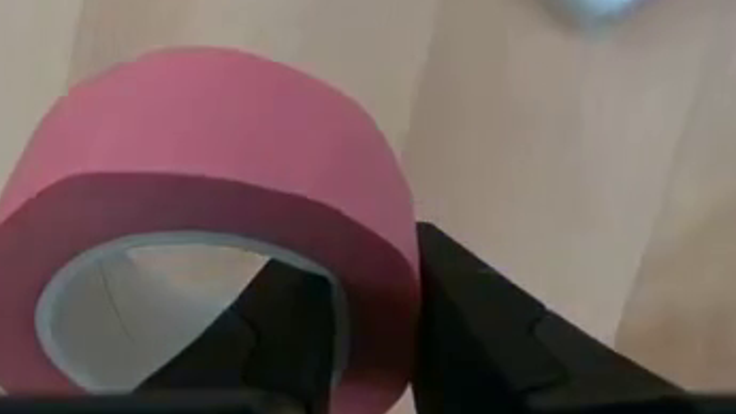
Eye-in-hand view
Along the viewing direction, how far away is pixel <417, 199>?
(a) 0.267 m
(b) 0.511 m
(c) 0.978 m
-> a
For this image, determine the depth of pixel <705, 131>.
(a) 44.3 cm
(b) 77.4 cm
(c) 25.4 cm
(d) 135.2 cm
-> c
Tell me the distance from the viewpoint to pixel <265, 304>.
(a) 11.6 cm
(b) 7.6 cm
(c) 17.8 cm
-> b
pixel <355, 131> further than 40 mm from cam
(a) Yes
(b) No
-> a
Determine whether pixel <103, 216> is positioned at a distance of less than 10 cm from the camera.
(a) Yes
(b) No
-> a
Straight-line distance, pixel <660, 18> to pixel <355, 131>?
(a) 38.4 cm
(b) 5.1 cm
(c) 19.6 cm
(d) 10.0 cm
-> c
